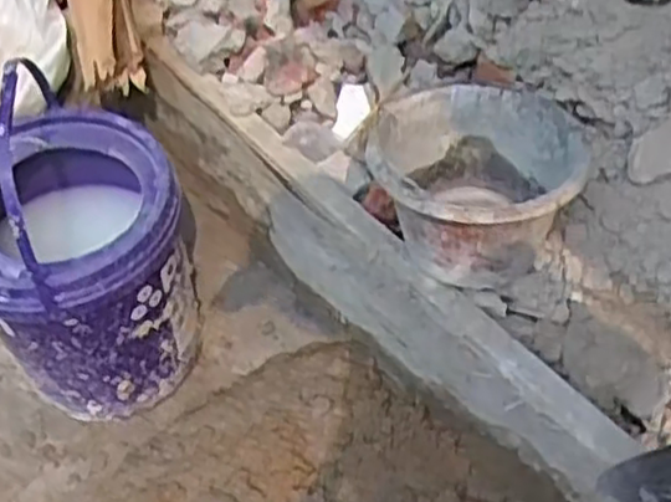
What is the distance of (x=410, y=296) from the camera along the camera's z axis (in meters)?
1.091

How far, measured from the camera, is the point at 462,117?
3.627ft

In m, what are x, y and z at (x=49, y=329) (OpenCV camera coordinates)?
(-0.345, 0.095, 1.093)

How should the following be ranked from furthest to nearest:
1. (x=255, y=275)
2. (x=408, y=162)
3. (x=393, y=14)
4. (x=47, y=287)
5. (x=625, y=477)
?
(x=255, y=275), (x=393, y=14), (x=408, y=162), (x=47, y=287), (x=625, y=477)

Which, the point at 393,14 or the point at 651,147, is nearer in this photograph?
the point at 651,147

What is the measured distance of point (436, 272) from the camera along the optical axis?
1063 mm

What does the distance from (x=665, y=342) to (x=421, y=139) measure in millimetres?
391

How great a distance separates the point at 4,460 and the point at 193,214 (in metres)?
0.477

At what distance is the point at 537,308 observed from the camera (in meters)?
1.095

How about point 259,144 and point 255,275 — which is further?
point 255,275

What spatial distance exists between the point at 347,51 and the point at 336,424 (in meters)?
0.521

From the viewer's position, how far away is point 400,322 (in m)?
1.156

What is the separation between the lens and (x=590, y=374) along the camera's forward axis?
1077 mm

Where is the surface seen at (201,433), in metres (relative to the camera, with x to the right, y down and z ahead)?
(-0.182, 0.249, 1.232)

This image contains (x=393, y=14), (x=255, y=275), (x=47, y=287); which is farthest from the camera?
(x=255, y=275)

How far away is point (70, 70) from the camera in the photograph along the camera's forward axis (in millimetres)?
1376

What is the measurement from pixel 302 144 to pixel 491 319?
358mm

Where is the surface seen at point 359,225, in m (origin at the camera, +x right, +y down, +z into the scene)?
(0.031, -0.033, 1.146)

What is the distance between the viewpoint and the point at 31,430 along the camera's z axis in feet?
4.252

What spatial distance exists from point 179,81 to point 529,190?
0.548 metres

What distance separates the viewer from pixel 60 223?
130.3cm

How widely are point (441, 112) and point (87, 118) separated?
463 mm
